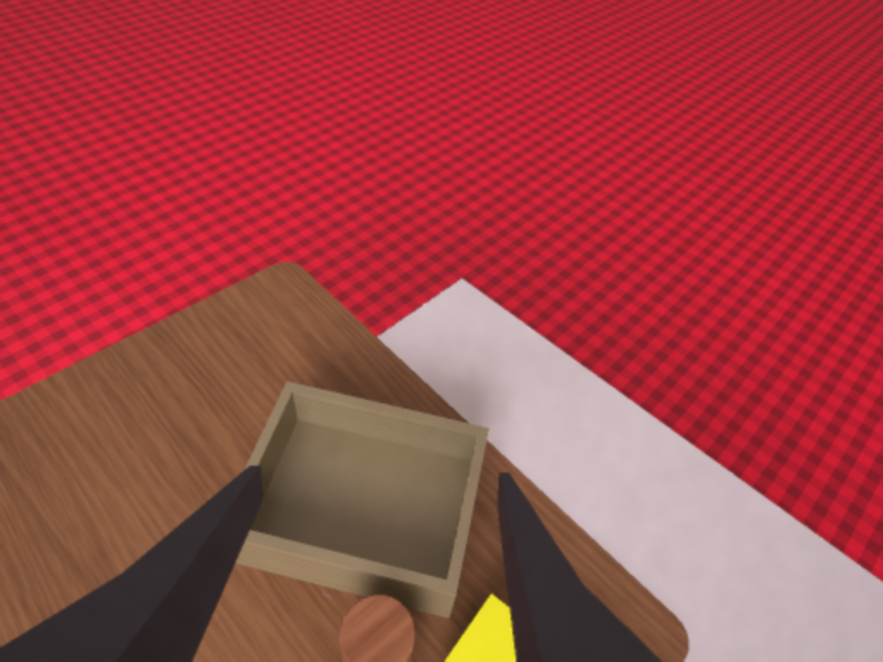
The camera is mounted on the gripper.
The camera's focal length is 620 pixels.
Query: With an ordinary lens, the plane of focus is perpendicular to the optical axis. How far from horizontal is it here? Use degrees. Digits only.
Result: 41
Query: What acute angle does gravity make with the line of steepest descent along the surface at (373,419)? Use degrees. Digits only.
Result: 1
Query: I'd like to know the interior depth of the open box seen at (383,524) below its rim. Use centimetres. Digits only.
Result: 3.4
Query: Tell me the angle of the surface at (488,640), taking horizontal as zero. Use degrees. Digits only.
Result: 0
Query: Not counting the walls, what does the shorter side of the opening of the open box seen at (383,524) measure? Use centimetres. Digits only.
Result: 9.1
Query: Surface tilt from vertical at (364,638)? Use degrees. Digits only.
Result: 90
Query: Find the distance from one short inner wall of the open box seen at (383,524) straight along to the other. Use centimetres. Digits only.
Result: 11.9
